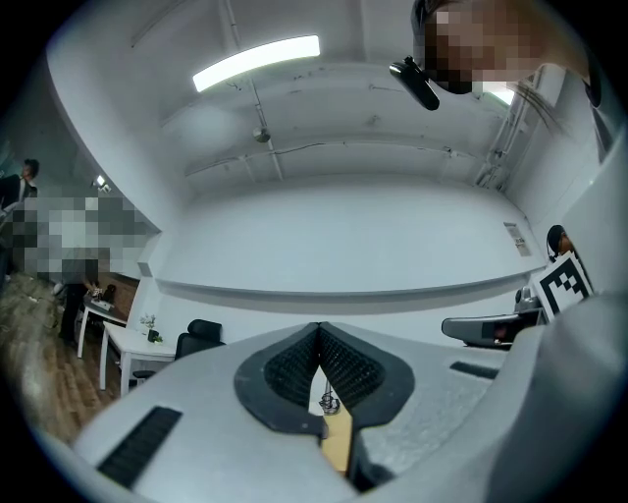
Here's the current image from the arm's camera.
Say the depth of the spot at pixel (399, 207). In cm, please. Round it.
151 centimetres
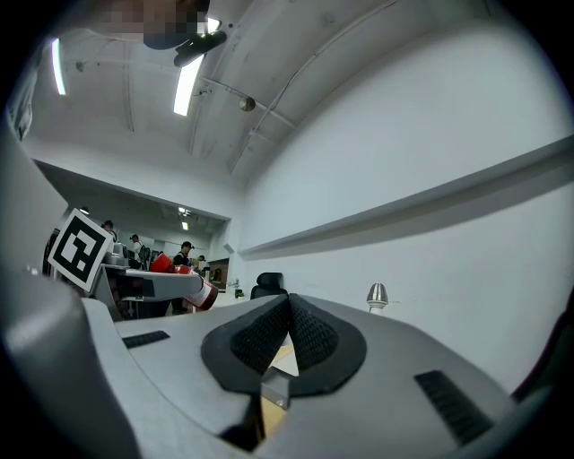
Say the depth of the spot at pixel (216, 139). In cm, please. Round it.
215 centimetres
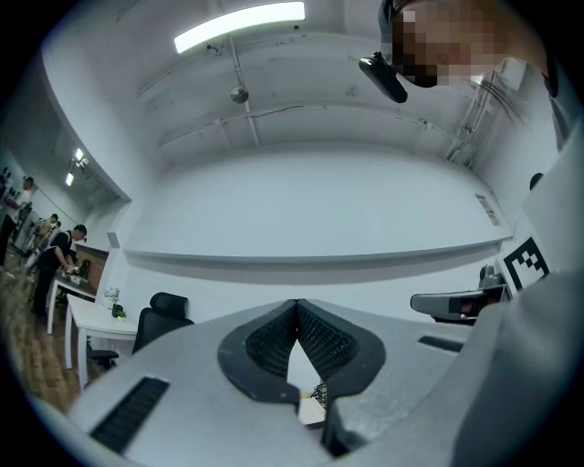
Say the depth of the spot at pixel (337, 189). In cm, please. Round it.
118 centimetres
